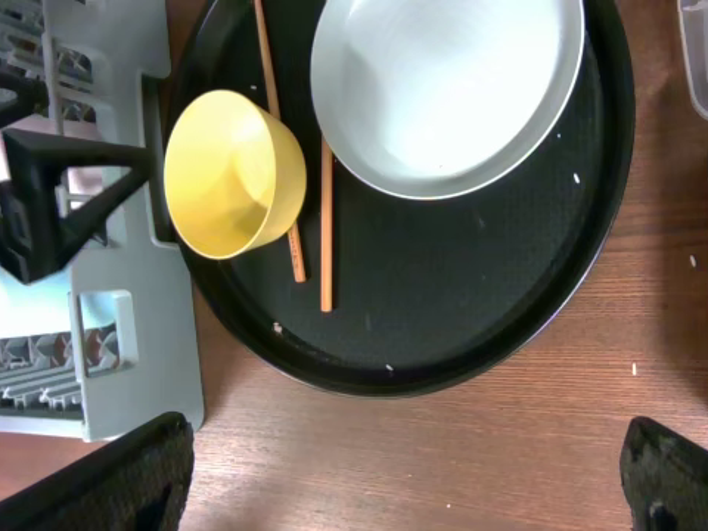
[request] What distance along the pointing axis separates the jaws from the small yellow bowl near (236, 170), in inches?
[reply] 13 inches
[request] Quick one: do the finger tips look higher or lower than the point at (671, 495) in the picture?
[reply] higher
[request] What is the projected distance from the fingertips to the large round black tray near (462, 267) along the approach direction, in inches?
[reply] 9 inches
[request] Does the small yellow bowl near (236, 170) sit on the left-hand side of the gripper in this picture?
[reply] yes
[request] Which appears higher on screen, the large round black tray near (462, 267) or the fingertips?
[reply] the large round black tray near (462, 267)
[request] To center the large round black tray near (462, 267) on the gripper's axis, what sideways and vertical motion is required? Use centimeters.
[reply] 4 centimeters to the right and 7 centimeters down
